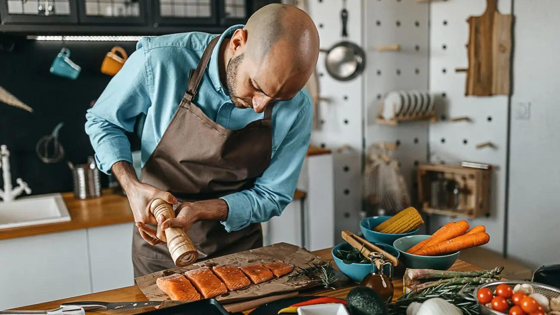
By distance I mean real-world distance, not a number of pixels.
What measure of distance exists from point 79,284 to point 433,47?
105 inches

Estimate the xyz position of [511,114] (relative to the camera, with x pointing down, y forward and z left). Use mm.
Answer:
(-260, 2865, -1406)

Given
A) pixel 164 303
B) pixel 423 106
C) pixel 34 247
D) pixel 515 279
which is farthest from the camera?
pixel 423 106

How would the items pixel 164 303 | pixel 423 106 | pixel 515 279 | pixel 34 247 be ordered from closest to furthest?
pixel 164 303, pixel 34 247, pixel 515 279, pixel 423 106

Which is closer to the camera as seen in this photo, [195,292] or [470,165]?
[195,292]

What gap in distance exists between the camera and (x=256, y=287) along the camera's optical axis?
4.02 ft

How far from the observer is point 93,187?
8.87ft

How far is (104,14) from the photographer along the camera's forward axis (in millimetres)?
2500

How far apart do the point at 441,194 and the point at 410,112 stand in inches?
23.2

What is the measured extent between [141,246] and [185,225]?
49 cm

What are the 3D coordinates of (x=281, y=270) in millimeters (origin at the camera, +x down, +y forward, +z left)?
(313, 1302, -5)

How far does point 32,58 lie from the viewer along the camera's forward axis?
265 cm

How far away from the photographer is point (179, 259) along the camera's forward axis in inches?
43.8

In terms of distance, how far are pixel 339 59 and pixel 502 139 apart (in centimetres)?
113

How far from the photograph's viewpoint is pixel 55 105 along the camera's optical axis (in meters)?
2.73

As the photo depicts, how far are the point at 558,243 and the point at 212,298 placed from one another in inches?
93.8

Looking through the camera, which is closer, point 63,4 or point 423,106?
point 63,4

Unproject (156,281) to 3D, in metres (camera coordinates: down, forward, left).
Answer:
(0.33, 1.26, 0.33)

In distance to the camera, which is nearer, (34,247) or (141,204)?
(141,204)

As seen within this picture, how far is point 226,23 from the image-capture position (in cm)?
270

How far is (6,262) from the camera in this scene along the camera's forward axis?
2113 mm

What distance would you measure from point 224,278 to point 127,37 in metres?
1.97

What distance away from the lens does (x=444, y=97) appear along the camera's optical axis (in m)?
3.28
